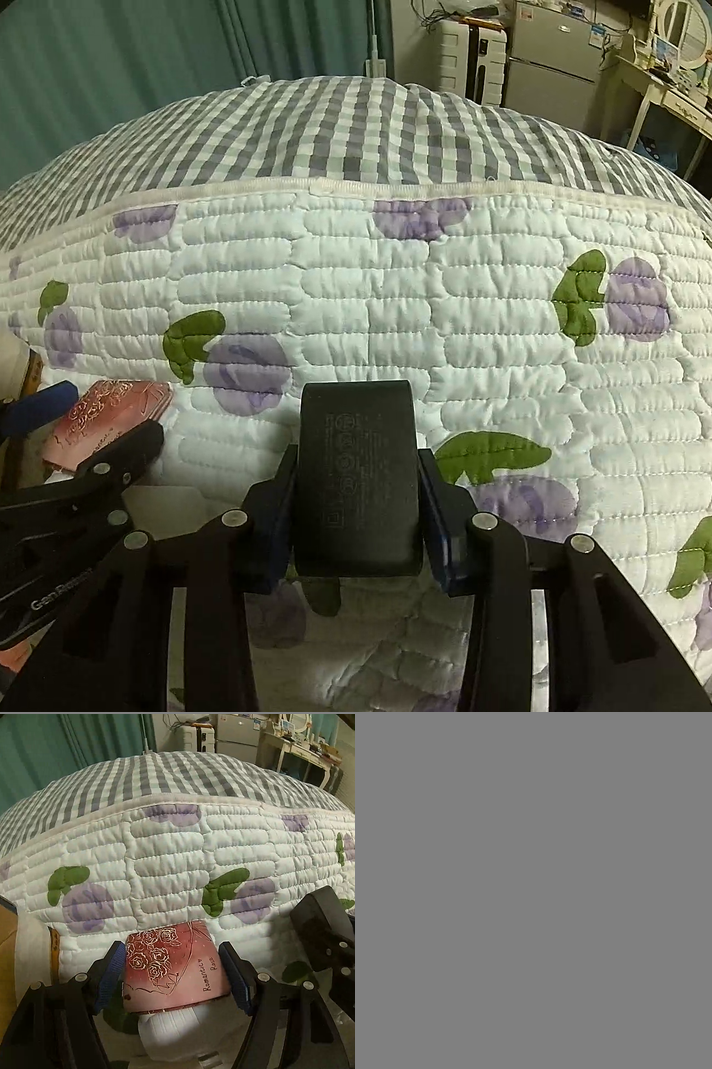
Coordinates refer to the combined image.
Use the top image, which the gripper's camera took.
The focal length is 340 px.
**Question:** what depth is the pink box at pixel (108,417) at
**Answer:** It's about 13.8 centimeters away.

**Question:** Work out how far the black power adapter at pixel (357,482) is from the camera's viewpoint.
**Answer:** Looks like 9.5 centimeters.

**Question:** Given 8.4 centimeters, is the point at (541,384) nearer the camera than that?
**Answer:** no

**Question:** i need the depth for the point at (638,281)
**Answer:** That's 11.9 centimeters.

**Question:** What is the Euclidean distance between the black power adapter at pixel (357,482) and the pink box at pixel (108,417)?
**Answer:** They're about 13.5 centimeters apart.

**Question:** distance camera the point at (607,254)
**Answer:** I'd estimate 12.4 centimeters.

